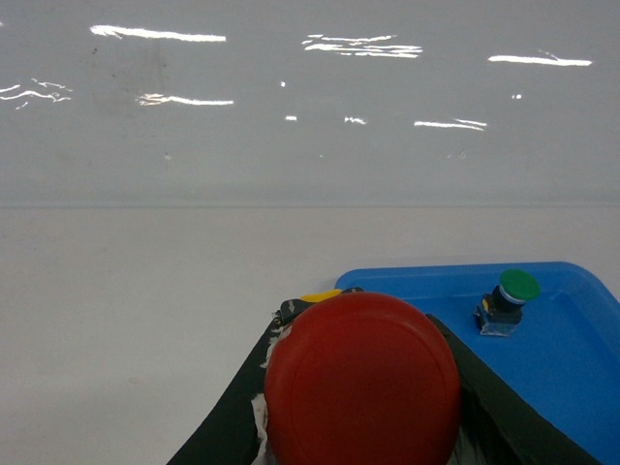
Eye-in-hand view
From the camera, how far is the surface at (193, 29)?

approximately 45.5cm

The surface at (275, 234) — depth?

approximately 51.1cm

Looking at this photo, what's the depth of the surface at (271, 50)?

approximately 48.0cm

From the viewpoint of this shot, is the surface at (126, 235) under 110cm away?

yep

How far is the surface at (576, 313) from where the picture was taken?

approximately 46.5cm

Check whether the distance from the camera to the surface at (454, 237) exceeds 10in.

yep

